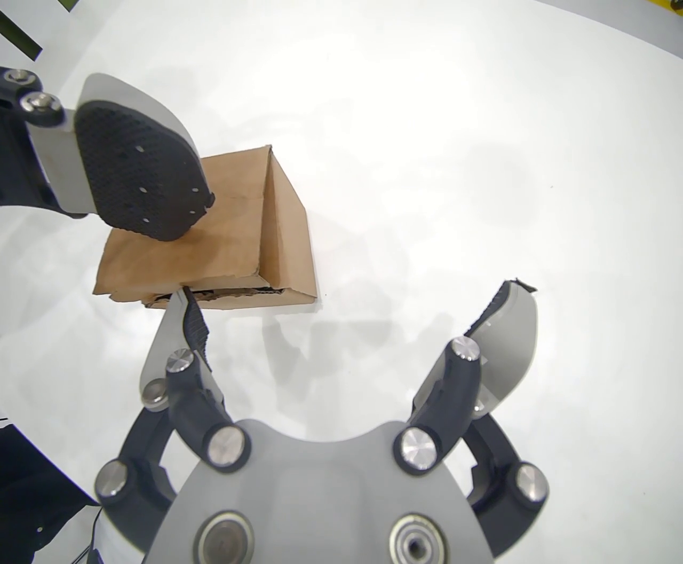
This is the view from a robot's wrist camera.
From the viewpoint of this photo, the carton @ (213, 251) is 10.8 centimetres away.
Looking through the camera, the spot at pixel (485, 452) is about 7.2 centimetres away.
Between the spot at pixel (160, 259) and the spot at pixel (472, 163), the lens is nearest to the spot at pixel (160, 259).
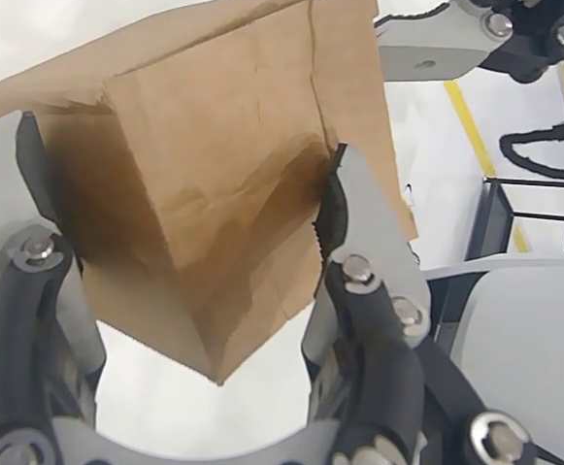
From the viewpoint of this photo, the spot at pixel (390, 317) is 8.6 centimetres away.
Looking through the camera, the spot at pixel (142, 143) is about 9.0 centimetres away.
Between the carton @ (228, 161) and the spot at pixel (532, 113), the lens is nearest to the carton @ (228, 161).
